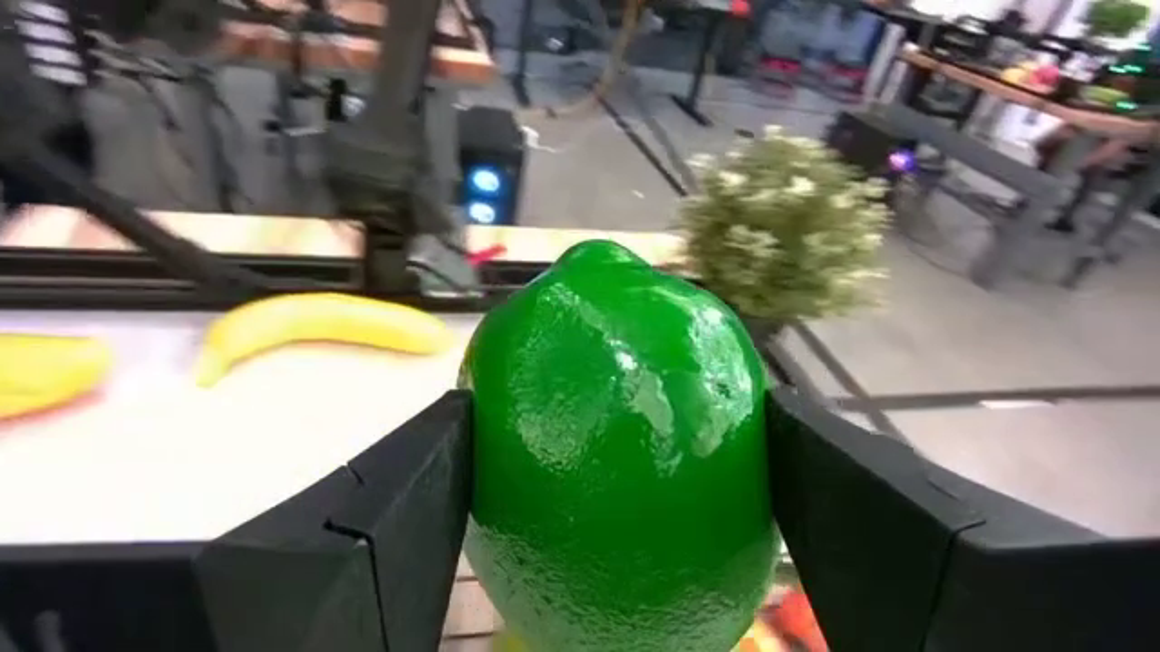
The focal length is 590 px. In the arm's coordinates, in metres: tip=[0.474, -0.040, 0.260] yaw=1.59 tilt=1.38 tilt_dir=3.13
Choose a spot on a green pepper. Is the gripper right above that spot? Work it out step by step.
Green pepper: pixel (622, 542)
Going straight down, the gripper lands at: (633, 421)
Gap right in the image ≈ -0.003 m
Gap up in the image ≈ -0.024 m
Image right, in the arm's axes = (cos(yaw), sin(yaw)) = (cos(1.59), sin(1.59)) = (-0.019, 1.000)
Image up, in the arm's axes = (-sin(yaw), cos(yaw)) = (-1.000, -0.019)
Move = gap right · image right + gap up · image up = -0.003 · (-0.019, 1.000) + (-0.024) · (-1.000, -0.019) = (0.024, -0.003) m
New position = tip + move = (0.474, -0.040) + (0.024, -0.003) = (0.498, -0.043) m
Distance to move = √(0.024² + (-0.003)²) = 0.024 m
Lined up (within 0.02 m)? 0.024 ≥ 0.02, so no
